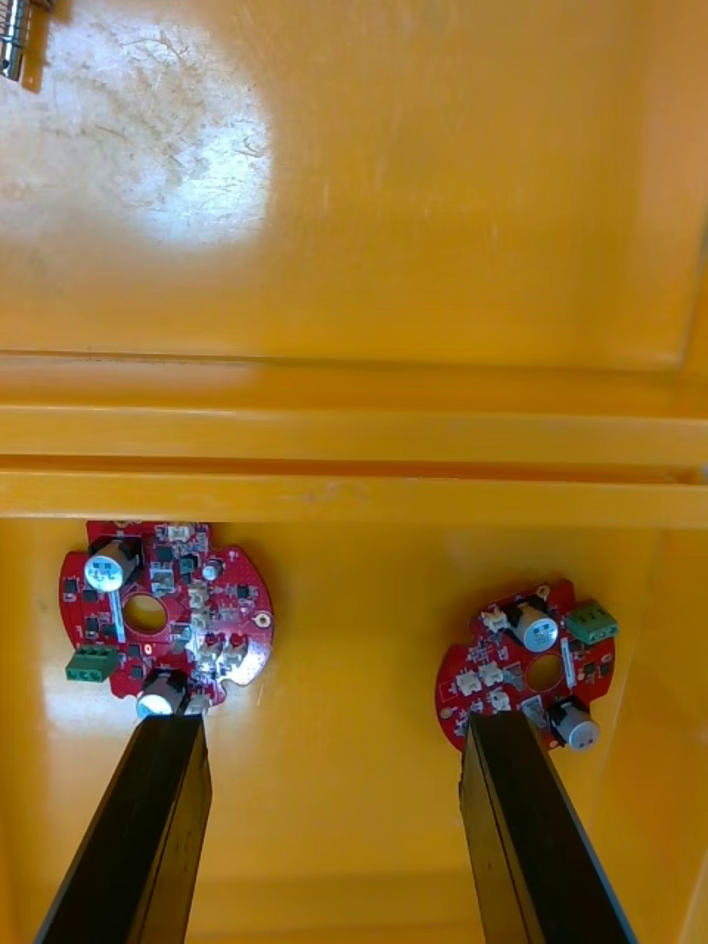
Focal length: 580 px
Would the green connector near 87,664 turn out too wide for fingers spreading to 2 inches? Yes or no? -> No
Moving the green connector toward the circuit board near 229,624: is that a move to the left or to the right in this view? -> Right
